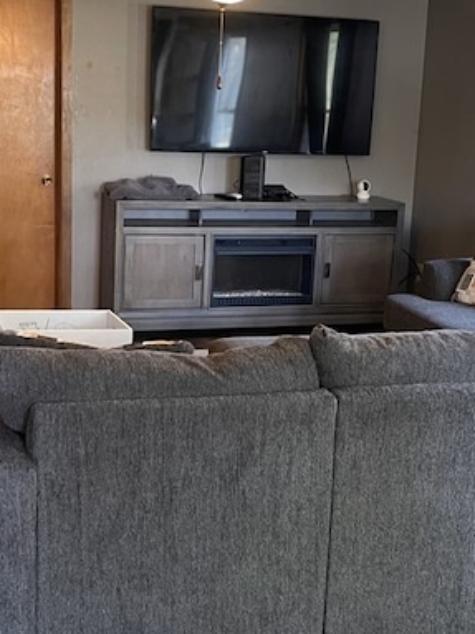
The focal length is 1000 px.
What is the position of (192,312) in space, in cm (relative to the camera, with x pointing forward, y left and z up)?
(593, 26, 3)

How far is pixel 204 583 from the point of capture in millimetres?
2370

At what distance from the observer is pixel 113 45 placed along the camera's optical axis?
19.5ft

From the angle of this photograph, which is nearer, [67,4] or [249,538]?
[249,538]

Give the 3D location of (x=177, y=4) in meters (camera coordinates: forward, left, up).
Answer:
(6.01, 0.36, 1.90)

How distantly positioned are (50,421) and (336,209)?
4.20 m

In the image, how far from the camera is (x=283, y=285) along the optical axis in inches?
244

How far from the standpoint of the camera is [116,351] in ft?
7.93

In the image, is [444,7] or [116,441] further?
[444,7]

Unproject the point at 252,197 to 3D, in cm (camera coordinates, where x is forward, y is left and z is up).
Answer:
(613, -9, 74)

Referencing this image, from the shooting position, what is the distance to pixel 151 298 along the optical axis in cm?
583

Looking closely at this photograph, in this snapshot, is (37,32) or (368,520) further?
(37,32)

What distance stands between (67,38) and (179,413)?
13.5 ft

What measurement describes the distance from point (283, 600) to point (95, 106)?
13.7ft

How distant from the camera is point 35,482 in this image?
7.27 ft

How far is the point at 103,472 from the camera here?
2252 mm

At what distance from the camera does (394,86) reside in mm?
6610

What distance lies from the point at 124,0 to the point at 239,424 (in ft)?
13.9

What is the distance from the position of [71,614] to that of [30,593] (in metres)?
0.11

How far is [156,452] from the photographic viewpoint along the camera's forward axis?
7.47 ft

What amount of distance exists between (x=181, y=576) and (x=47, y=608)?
31 centimetres
